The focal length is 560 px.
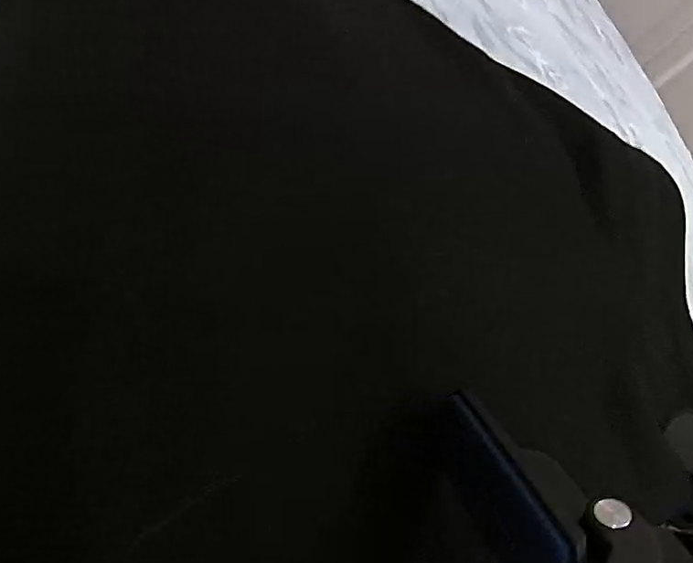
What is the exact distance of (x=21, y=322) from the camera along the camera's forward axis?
0.08 metres

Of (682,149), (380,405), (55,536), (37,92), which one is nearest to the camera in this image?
(55,536)

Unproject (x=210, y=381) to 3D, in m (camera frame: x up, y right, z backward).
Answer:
(-0.020, -0.026, -0.105)

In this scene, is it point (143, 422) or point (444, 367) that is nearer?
point (143, 422)

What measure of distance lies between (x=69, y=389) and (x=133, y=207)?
0.04 m

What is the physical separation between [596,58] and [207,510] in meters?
0.66

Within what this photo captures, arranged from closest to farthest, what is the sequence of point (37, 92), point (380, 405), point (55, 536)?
1. point (55, 536)
2. point (37, 92)
3. point (380, 405)

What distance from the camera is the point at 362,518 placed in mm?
119

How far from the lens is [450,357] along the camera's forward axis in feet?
0.49

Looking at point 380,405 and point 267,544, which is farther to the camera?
point 380,405

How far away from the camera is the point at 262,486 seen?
0.352ft

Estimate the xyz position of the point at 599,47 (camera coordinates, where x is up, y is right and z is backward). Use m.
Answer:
(0.285, 0.347, -0.638)

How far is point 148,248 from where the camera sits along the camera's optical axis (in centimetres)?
10.4

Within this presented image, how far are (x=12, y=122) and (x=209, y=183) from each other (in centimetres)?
4.4

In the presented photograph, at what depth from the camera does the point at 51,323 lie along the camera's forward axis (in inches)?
3.45

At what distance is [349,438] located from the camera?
123mm

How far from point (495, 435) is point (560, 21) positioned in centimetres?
58.8

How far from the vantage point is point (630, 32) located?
4.803 ft

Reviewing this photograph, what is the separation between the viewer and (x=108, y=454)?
3.45 inches

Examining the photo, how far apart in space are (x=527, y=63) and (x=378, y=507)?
36.3 centimetres

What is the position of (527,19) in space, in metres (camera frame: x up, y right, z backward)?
(0.228, 0.178, -0.457)

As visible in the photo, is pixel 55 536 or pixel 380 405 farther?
pixel 380 405
